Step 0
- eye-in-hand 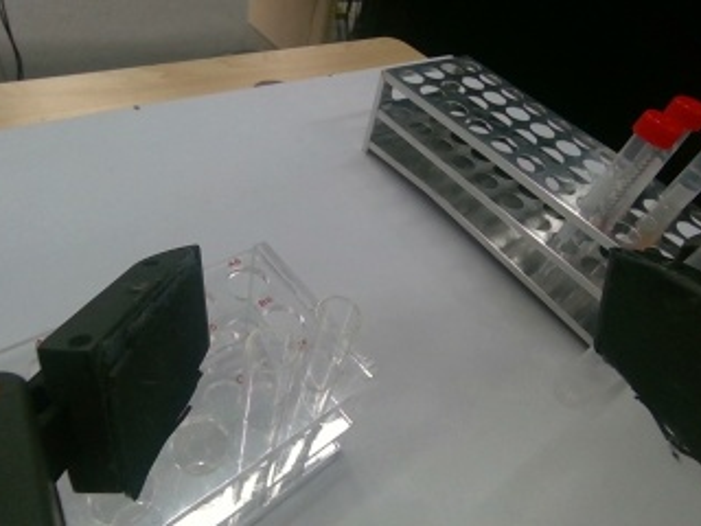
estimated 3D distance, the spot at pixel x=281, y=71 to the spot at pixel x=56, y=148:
26.4 centimeters
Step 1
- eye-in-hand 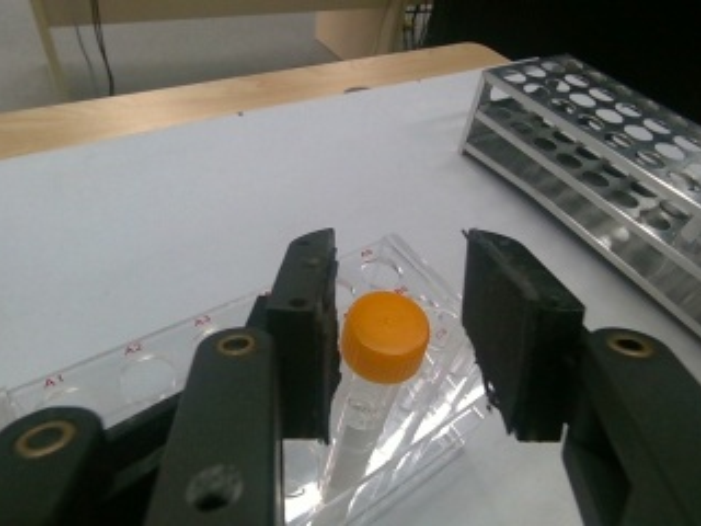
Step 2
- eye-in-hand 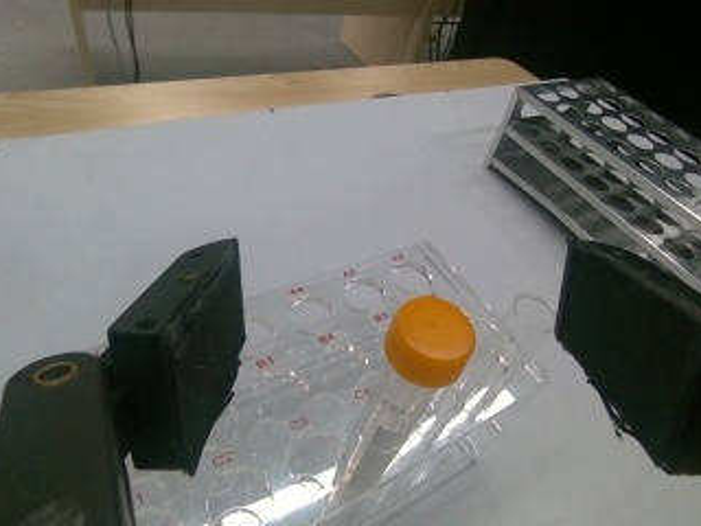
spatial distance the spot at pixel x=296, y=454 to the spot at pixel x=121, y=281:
16.6 centimeters
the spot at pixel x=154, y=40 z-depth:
196.4 centimeters
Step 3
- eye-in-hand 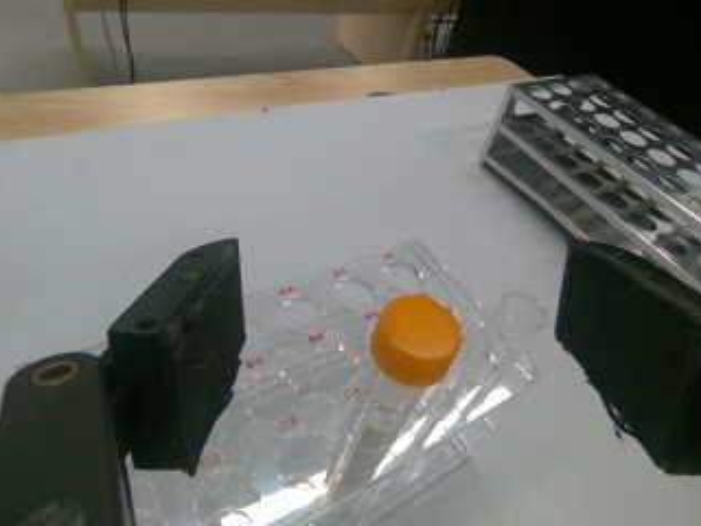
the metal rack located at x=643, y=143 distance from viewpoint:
32.3 centimeters
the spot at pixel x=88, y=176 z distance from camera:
31.0 centimeters
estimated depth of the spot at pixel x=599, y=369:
8.9 centimeters
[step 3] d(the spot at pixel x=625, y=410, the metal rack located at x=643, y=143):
30.5 centimeters
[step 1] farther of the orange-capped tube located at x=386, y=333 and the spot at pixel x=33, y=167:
the spot at pixel x=33, y=167
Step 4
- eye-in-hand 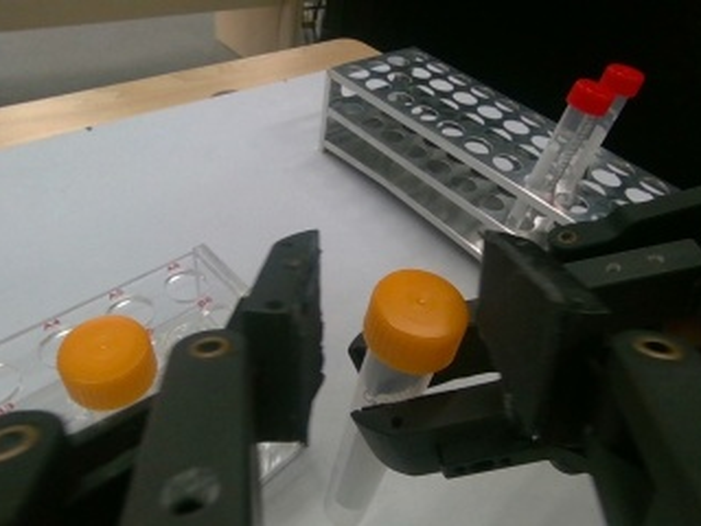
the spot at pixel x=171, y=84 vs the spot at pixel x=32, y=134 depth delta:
9.6 centimeters
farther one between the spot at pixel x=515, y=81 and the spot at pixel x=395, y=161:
the spot at pixel x=515, y=81
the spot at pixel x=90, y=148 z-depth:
36.5 centimeters
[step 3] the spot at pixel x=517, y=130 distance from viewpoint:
36.8 centimeters
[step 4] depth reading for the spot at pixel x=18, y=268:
27.6 centimeters
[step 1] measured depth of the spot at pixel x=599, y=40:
104.2 centimeters
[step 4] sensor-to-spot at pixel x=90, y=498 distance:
6.0 centimeters
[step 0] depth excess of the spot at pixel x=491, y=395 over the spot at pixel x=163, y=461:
12.3 centimeters
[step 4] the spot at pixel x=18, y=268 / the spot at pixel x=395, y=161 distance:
24.9 centimeters
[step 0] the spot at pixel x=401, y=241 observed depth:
33.8 centimeters
